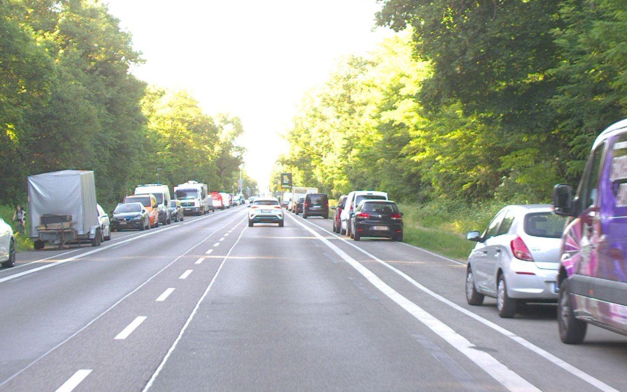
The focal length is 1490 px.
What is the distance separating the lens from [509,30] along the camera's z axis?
147 ft

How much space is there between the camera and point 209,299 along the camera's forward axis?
22157 millimetres

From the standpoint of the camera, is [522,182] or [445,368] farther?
[522,182]

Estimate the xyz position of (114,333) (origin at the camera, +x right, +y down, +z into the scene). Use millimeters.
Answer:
(-2227, 1522, 16573)

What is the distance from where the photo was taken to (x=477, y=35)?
45579 mm

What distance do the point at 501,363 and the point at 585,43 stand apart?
29.7 metres

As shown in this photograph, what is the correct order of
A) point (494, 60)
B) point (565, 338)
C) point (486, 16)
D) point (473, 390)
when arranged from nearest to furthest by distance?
point (473, 390) < point (565, 338) < point (486, 16) < point (494, 60)

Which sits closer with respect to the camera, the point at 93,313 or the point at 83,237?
the point at 93,313

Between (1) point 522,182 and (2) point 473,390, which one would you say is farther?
(1) point 522,182

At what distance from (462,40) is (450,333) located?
30332 millimetres

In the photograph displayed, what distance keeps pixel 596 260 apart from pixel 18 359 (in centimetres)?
571

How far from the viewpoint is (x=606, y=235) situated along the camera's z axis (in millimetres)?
14531

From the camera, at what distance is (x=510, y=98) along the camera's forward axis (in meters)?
47.9

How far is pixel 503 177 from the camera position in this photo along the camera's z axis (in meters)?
72.2

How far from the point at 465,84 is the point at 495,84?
148 cm

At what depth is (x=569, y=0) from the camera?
4554 cm

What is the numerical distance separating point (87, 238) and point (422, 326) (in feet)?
105

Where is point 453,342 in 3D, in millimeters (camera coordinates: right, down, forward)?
(1489, 1549, 15850)

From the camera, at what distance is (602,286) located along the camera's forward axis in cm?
1453

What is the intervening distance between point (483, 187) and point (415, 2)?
32.9m

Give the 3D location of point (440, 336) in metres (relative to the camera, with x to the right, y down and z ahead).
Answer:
(1.42, 1.56, 16.64)

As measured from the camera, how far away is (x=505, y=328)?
58.5 ft

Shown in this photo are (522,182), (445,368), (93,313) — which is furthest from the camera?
(522,182)
